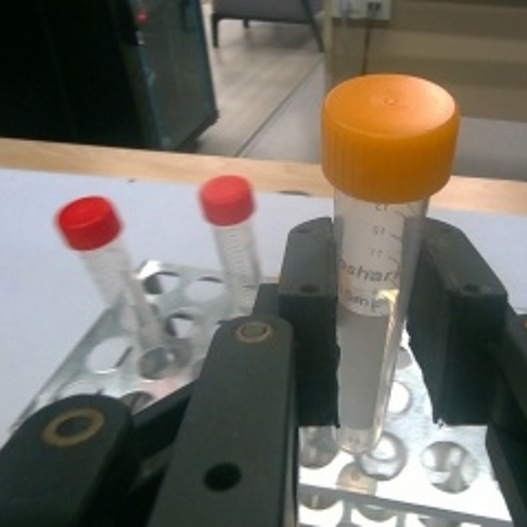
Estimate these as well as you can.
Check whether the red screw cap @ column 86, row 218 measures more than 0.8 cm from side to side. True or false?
true

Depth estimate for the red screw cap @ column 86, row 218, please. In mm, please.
170 mm

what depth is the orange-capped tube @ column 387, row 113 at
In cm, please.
6.6 cm

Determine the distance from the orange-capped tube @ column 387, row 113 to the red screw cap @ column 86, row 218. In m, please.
0.142 m

